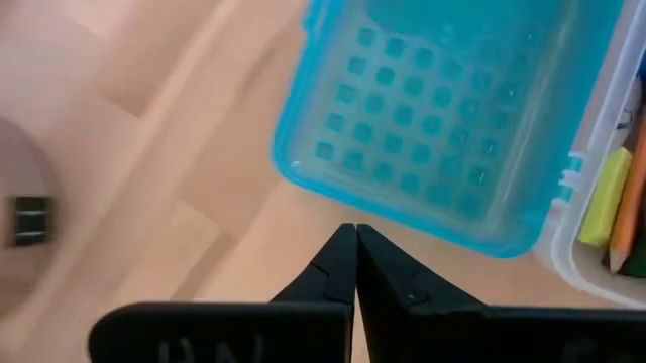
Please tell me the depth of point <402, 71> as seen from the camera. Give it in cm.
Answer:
about 18.2 centimetres
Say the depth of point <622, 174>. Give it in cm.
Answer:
about 15.5 centimetres
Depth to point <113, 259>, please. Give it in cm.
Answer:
about 19.5 centimetres
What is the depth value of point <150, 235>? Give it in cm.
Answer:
about 19.4 centimetres
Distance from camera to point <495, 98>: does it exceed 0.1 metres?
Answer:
yes
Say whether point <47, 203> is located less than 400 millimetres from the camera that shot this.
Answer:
yes
